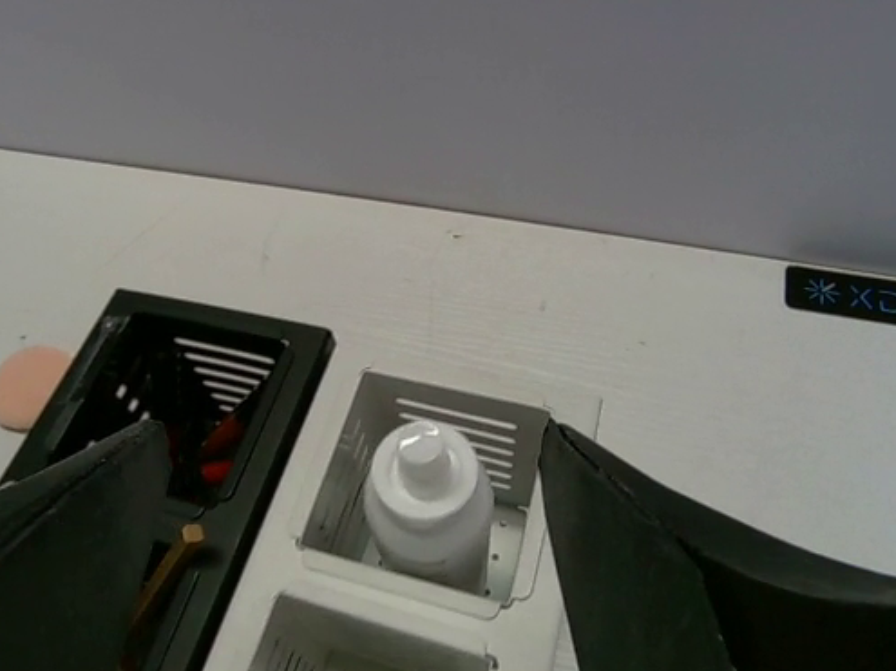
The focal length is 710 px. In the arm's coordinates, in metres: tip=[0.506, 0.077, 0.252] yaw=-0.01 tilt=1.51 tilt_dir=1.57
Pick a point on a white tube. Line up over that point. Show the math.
White tube: pixel (428, 496)
Spot straight below the gripper: (400, 593)
Offset right in the picture: about 0.012 m
Offset up in the picture: about 0.018 m
Picture right, in the arm's axes = (cos(yaw), sin(yaw)) = (cos(-0.01), sin(-0.01)) = (1.000, -0.010)
Picture up, in the arm's axes = (-sin(yaw), cos(yaw)) = (0.010, 1.000)
Move = offset right * picture right + offset up * picture up = 0.012 * (1.000, -0.010) + 0.018 * (0.010, 1.000) = (0.012, 0.018) m
Goal = tip + move = (0.506, 0.077) + (0.012, 0.018) = (0.518, 0.095) m
Distance to move = sqrt(0.012^2 + 0.018^2) = 0.022 m
Lined up already (within 0.02 m)? 0.022 >= 0.02, so no
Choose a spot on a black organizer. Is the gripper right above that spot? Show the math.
Black organizer: pixel (257, 480)
Spot straight below the gripper: (400, 593)
Offset right in the picture: about -0.052 m
Offset up in the picture: about 0.042 m
Picture right, in the arm's axes = (cos(yaw), sin(yaw)) = (cos(-0.01), sin(-0.01)) = (1.000, -0.010)
Picture up, in the arm's axes = (-sin(yaw), cos(yaw)) = (0.010, 1.000)
Move = offset right * picture right + offset up * picture up = -0.052 * (1.000, -0.010) + 0.042 * (0.010, 1.000) = (-0.052, 0.043) m
Goal = tip + move = (0.506, 0.077) + (-0.052, 0.043) = (0.454, 0.120) m
Distance to move = sqrt((-0.052)^2 + 0.043^2) = 0.067 m
Lined up (within 0.02 m)? 0.067 >= 0.02, so no
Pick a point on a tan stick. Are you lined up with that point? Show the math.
Tan stick: pixel (174, 554)
Spot straight below the gripper: (400, 593)
Offset right in the picture: about -0.077 m
Offset up in the picture: about 0.013 m
Picture right, in the arm's axes = (cos(yaw), sin(yaw)) = (cos(-0.01), sin(-0.01)) = (1.000, -0.010)
Picture up, in the arm's axes = (-sin(yaw), cos(yaw)) = (0.010, 1.000)
Move = offset right * picture right + offset up * picture up = -0.077 * (1.000, -0.010) + 0.013 * (0.010, 1.000) = (-0.077, 0.014) m
Goal = tip + move = (0.506, 0.077) + (-0.077, 0.014) = (0.429, 0.091) m
Distance to move = sqrt((-0.077)^2 + 0.014^2) = 0.078 m
Lined up (within 0.02 m)? 0.078 >= 0.02, so no
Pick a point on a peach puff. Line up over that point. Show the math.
Peach puff: pixel (29, 384)
Spot straight below the gripper: (400, 593)
Offset right in the picture: about -0.250 m
Offset up in the picture: about 0.175 m
Picture right, in the arm's axes = (cos(yaw), sin(yaw)) = (cos(-0.01), sin(-0.01)) = (1.000, -0.010)
Picture up, in the arm's axes = (-sin(yaw), cos(yaw)) = (0.010, 1.000)
Move = offset right * picture right + offset up * picture up = -0.250 * (1.000, -0.010) + 0.175 * (0.010, 1.000) = (-0.248, 0.177) m
Goal = tip + move = (0.506, 0.077) + (-0.248, 0.177) = (0.258, 0.254) m
Distance to move = sqrt((-0.248)^2 + 0.177^2) = 0.305 m
Lined up already (within 0.02 m)? 0.305 >= 0.02, so no
